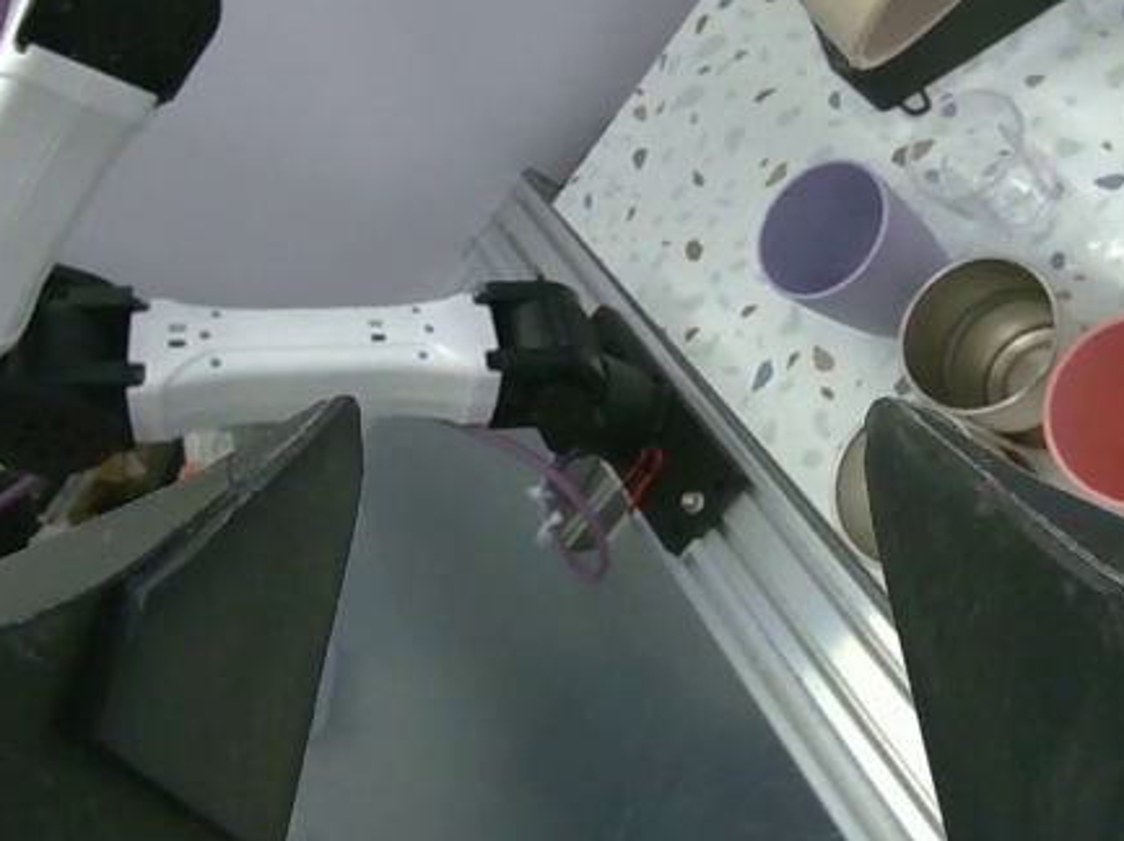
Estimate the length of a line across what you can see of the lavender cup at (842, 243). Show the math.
Real size ≈ 8.7 cm
Edge pixels: (777, 197), (913, 293)
Size in pixels = √((913 - 777)² + (293 - 197)²) = 166 px
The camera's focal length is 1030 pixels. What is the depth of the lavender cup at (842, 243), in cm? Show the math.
Depth = focal length × real size / size in pixels = 1030 × 8.7 / 166 = 54.0 cm
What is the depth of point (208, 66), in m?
0.73
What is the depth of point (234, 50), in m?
0.74
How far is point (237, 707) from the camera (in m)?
0.10
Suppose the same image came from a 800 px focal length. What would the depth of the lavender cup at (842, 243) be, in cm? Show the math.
Depth = focal length × real size / size in pixels = 800 × 8.7 / 166 = 41.9 cm
